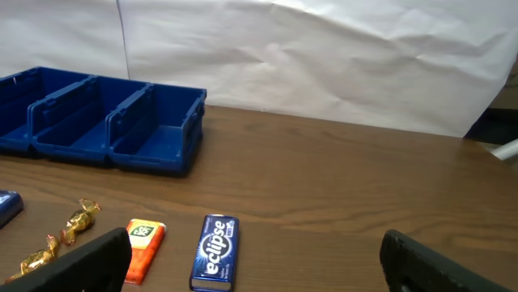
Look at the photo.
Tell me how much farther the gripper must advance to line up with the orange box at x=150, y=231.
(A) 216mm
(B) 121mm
B
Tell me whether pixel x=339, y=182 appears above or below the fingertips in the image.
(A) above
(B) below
A
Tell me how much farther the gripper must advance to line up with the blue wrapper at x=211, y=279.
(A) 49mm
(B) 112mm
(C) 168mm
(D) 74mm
D
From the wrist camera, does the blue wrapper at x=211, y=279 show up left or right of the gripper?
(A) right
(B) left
B
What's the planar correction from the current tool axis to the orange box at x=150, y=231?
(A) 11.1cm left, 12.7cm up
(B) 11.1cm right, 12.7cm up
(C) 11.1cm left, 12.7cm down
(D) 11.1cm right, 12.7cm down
C
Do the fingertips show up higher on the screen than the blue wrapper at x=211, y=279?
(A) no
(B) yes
B
